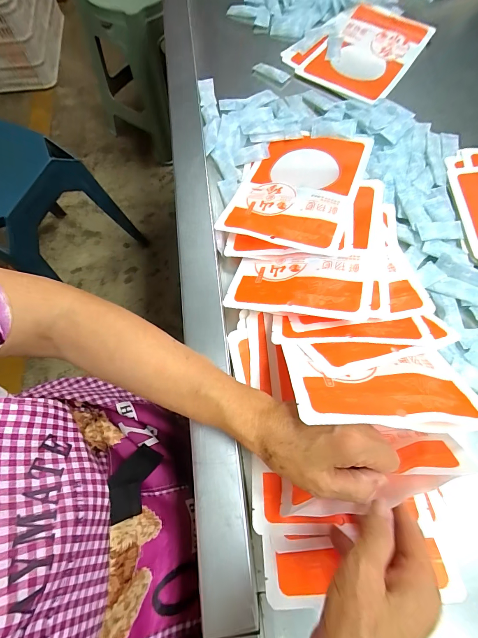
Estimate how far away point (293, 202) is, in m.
0.443
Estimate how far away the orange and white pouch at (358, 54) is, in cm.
58.2
